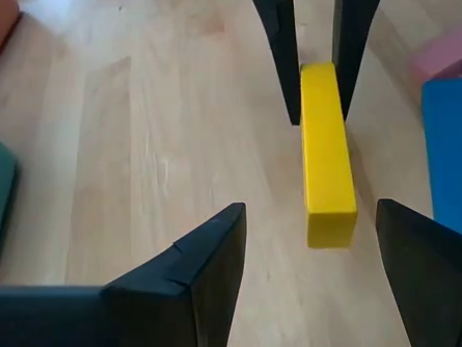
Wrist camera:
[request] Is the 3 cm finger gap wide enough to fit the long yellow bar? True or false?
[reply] True
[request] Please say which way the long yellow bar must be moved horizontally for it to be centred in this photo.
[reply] Left
